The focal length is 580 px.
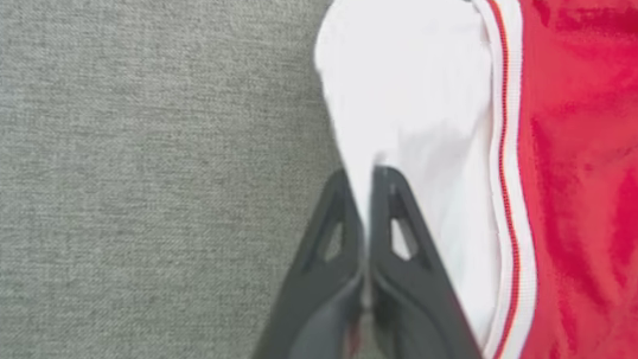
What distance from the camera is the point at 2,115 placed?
0.167 metres

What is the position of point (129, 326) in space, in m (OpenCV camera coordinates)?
(-0.053, 0.041, 0.168)

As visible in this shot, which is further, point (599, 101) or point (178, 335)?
point (599, 101)

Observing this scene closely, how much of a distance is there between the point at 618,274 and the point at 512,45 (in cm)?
8.6

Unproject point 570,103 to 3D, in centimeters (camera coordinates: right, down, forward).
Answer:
(9.2, -2.8, 20.6)

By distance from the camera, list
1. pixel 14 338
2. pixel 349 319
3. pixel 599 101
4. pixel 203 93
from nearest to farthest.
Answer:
pixel 349 319 < pixel 14 338 < pixel 203 93 < pixel 599 101

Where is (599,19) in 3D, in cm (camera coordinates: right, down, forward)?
(10.6, -6.0, 21.0)

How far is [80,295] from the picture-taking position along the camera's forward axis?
0.543 feet

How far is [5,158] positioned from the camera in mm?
166

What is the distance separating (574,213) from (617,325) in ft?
0.133

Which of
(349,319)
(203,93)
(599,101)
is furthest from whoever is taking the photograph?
(599,101)

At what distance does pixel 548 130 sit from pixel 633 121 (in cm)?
3.5

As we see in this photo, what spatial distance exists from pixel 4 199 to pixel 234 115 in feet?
0.225

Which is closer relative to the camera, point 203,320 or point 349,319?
point 349,319

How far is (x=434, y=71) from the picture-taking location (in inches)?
6.53

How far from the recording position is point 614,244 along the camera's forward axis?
0.198 m

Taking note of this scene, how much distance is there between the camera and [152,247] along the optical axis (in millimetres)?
172

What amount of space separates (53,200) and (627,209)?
0.189 meters

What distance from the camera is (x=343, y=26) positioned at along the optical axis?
0.165 metres

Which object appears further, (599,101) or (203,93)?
(599,101)

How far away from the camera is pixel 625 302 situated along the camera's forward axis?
191 mm

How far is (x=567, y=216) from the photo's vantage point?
19.3cm

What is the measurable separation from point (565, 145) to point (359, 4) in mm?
87
